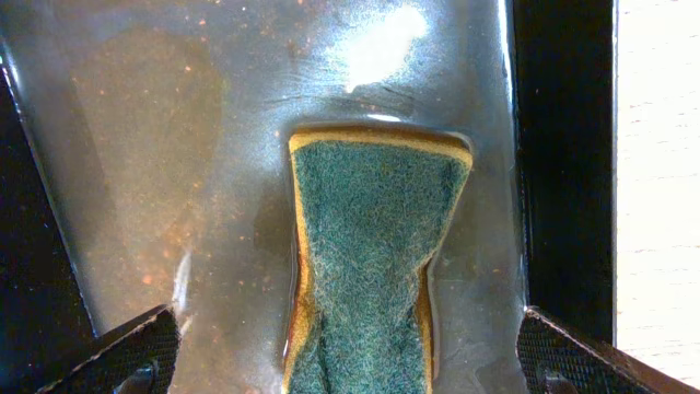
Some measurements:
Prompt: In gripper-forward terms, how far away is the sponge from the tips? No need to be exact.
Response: 0.02 m

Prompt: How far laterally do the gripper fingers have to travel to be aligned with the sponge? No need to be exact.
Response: right by 0.01 m

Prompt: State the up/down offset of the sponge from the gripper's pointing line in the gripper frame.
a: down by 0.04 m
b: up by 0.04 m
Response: b

